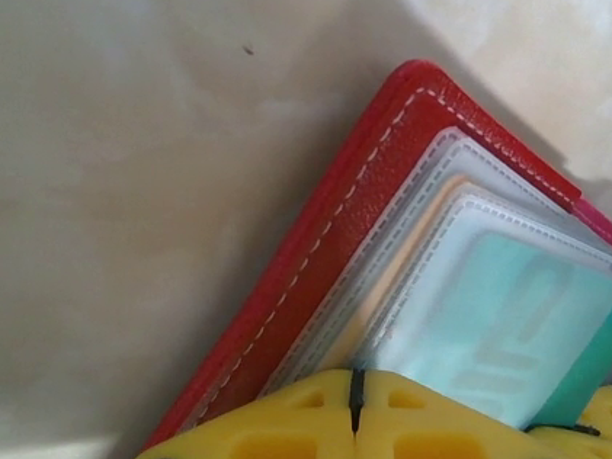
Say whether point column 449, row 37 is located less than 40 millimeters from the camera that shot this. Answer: no
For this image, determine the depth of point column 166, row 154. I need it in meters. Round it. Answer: Depth: 0.07 meters.
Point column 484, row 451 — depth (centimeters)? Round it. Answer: Depth: 7 centimeters.
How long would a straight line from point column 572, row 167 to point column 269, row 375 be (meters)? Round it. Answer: Around 0.07 meters, point to point.
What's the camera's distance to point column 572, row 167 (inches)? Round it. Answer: It's 4 inches away.
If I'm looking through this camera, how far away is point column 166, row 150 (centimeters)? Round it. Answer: The camera is 7 centimeters from point column 166, row 150.
